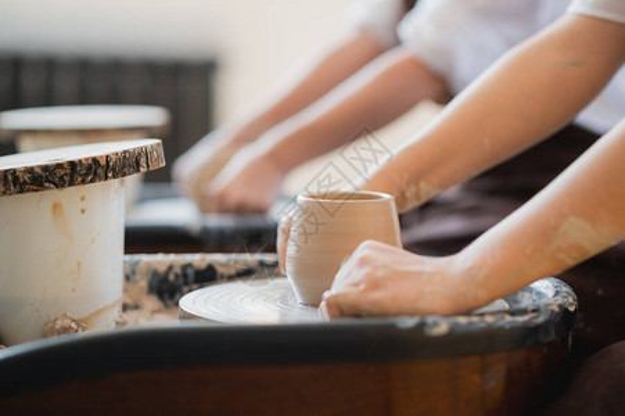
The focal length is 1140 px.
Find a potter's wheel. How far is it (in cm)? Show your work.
Position in the image: (262, 302)
Endpoints: (179, 302), (509, 308)
Apparent size = √((509 − 179)² + (308 − 302)²) = 330 px
True size ≈ 27.4 cm
Depth = focal length × true size ÷ apparent size = 1140 × 27.4 ÷ 330 = 94.7 cm
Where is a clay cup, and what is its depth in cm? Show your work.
Position in the image: (334, 236)
Endpoints: (287, 276), (388, 194)
Apparent size = √((388 − 287)² + (276 − 194)²) = 130 px
True size ≈ 10.6 cm
Depth = focal length × true size ÷ apparent size = 1140 × 10.6 ÷ 130 = 93.0 cm
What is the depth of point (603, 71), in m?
1.005
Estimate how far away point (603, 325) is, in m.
1.062
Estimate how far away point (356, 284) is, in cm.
82.1
